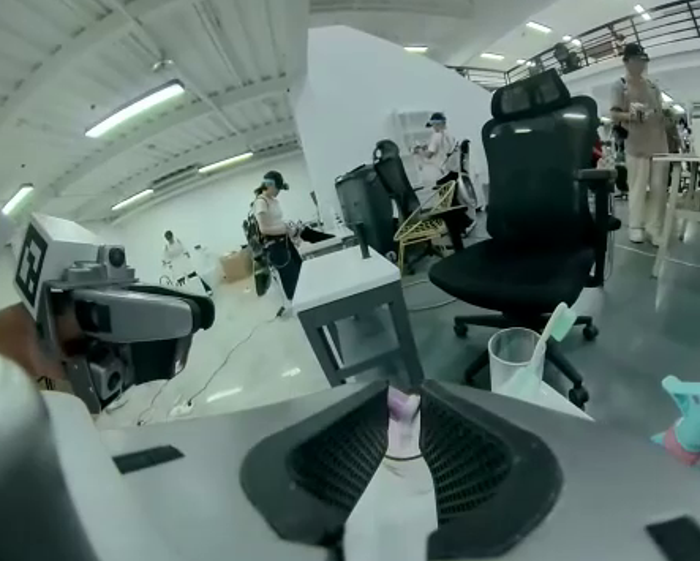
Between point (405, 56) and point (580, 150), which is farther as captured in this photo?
point (405, 56)

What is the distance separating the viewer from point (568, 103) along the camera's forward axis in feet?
1.654

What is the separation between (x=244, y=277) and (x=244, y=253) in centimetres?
53.2

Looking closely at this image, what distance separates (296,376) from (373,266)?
3.550ft

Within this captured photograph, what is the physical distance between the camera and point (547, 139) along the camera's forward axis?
2.018 feet

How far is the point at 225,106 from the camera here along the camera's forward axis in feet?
8.372

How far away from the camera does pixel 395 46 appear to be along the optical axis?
8.803 ft

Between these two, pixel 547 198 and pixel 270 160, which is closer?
pixel 547 198

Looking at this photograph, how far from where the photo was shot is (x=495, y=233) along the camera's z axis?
92.5 centimetres

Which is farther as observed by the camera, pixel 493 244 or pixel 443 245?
pixel 443 245

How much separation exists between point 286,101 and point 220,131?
1321mm

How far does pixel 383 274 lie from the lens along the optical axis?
2.941ft

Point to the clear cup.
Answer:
(515, 365)

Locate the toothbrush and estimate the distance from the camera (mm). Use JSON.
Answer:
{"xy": [555, 326], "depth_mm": 149}

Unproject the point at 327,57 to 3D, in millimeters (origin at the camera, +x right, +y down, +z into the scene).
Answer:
(-448, -2914, 2474)

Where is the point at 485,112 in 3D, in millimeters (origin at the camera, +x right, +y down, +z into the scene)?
(2317, -3048, 3230)

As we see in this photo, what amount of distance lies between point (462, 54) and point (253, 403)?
8243mm

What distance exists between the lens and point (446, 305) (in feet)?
4.713

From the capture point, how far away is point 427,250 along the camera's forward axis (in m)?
2.134
